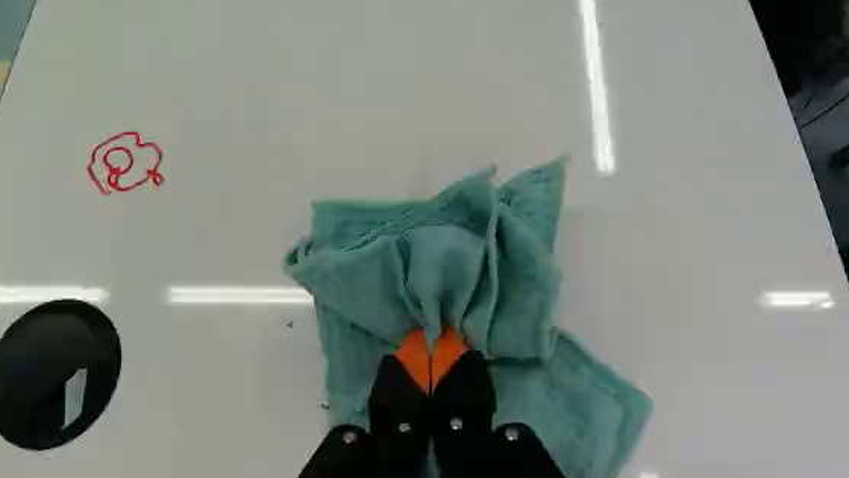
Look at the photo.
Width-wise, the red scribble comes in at 56 mm.
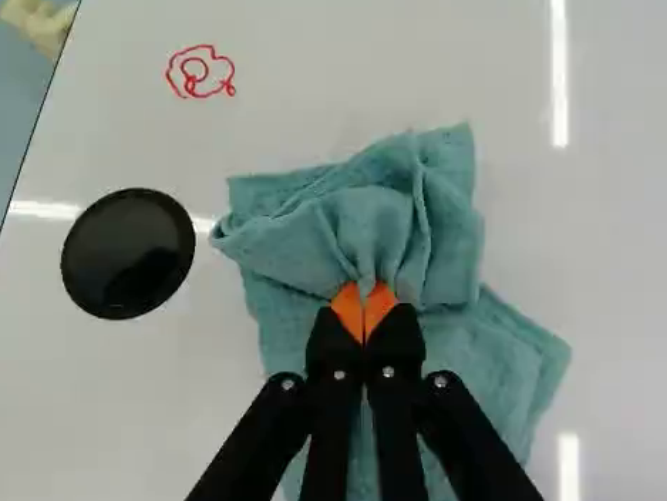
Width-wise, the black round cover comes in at 91 mm.
